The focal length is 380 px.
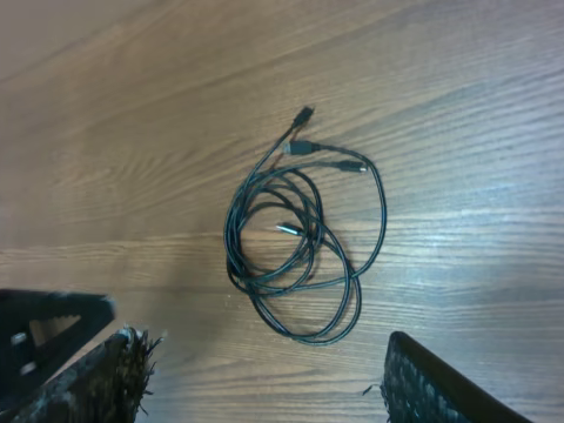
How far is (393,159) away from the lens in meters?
0.403

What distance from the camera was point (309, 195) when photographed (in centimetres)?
44.6

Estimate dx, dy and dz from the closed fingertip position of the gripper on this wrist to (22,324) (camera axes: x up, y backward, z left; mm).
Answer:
(-39, -146, 166)

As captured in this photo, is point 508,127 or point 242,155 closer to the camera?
point 508,127

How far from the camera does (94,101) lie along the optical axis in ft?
2.146

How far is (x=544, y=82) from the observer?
344mm

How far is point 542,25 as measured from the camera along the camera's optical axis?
0.348 meters

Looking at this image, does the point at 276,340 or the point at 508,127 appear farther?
the point at 276,340

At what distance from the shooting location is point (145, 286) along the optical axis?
0.564 meters

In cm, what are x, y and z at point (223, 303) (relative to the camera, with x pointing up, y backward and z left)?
(-12.0, -49.5, 7.6)

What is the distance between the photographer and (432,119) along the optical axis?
388mm

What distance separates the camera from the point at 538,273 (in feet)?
1.107

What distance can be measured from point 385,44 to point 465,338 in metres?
0.312

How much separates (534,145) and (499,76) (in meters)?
0.072

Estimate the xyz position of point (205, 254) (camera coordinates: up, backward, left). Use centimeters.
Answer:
(-5.8, -51.4, 10.4)

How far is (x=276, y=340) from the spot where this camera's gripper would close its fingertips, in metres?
0.379

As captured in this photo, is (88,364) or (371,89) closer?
(88,364)

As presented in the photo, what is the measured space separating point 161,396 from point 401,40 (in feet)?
1.809

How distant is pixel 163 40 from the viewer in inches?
22.89

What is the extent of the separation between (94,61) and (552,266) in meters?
0.726

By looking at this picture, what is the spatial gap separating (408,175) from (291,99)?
0.170 meters

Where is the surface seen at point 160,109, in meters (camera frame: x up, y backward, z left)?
(0.155, -0.574, 0.186)

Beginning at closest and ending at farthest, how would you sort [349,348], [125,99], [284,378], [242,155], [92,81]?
[349,348] < [284,378] < [242,155] < [125,99] < [92,81]

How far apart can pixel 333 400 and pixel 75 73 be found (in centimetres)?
69.0

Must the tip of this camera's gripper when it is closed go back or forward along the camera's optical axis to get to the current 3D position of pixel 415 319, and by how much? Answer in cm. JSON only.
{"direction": "forward", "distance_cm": 28.8}

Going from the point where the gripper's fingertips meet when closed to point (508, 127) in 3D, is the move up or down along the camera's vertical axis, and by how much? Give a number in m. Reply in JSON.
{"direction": "up", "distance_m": 0.112}

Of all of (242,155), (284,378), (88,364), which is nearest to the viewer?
(88,364)
